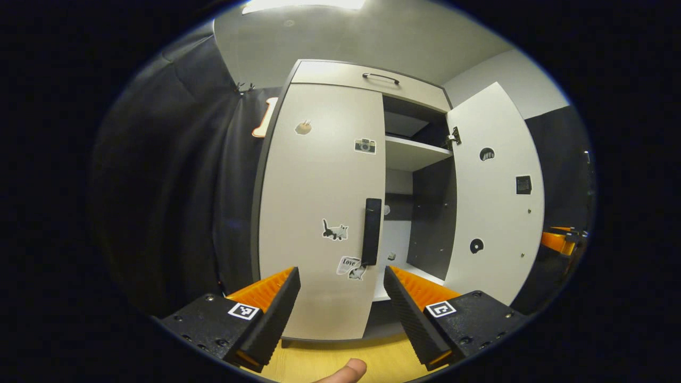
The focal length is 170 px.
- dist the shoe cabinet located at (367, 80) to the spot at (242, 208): 73 cm
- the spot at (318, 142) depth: 32 cm
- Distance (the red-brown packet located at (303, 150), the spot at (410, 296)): red-brown packet not visible
